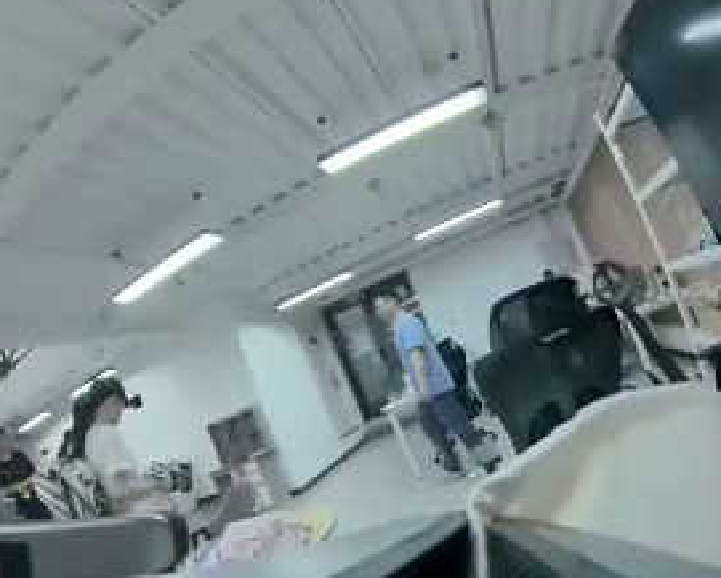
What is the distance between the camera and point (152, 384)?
4.908 m

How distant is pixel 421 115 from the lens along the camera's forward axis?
249.3 cm

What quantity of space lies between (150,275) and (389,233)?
280.5 cm

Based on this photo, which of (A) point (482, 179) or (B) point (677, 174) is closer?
(B) point (677, 174)

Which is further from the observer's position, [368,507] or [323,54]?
[368,507]

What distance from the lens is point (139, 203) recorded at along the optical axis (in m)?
3.076

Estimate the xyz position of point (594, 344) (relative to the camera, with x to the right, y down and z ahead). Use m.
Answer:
(0.710, 0.169, 1.083)

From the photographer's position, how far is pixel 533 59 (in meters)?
2.759

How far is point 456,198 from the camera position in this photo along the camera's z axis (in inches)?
193.80

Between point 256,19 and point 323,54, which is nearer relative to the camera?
point 256,19

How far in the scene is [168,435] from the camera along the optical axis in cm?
479.2

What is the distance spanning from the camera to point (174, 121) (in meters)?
2.436

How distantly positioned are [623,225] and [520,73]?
2.044 metres

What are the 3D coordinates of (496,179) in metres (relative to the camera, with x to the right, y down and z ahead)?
(1.620, -1.391, 4.744)

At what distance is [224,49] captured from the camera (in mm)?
2061

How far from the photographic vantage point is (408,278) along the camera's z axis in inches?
201.84

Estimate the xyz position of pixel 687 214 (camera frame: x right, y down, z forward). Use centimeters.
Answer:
(239.6, -63.2, 234.5)

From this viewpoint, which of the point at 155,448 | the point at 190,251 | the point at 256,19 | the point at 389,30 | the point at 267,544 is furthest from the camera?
the point at 155,448

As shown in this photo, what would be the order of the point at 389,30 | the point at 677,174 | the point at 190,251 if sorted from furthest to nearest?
1. the point at 190,251
2. the point at 389,30
3. the point at 677,174

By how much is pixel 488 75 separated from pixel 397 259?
2691mm

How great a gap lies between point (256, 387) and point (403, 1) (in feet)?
13.793

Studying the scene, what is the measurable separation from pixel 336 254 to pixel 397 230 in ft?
2.719

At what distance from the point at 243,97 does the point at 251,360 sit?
3235mm
